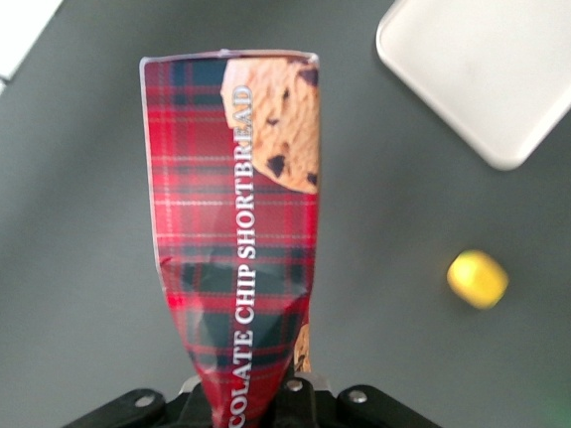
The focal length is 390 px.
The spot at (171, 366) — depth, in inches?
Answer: 21.0 in
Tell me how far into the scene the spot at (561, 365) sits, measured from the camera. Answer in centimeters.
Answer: 55.8 cm
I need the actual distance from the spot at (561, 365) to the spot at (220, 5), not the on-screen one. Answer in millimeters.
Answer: 693 mm
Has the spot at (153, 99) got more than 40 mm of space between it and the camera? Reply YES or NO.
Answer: YES
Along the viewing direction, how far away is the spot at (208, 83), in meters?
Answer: 0.083 m
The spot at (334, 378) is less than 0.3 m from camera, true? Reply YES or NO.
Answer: NO
